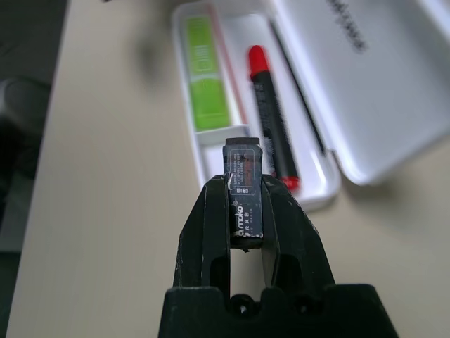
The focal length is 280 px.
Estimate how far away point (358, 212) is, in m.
0.179
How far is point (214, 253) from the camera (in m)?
0.082
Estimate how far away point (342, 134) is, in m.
0.177
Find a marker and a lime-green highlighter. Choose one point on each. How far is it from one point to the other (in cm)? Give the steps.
Marker: at (277, 146), depth: about 18.0 cm
Lime-green highlighter: at (209, 107), depth: about 19.7 cm
Gap in the image plane: about 5.3 cm
Depth gap = 19.7 - 18.0 = 1.7 cm
Distance = sqrt(gap in the image plane^2 + depth gap^2) = sqrt(5.3^2 + 1.7^2) = 5.6 cm
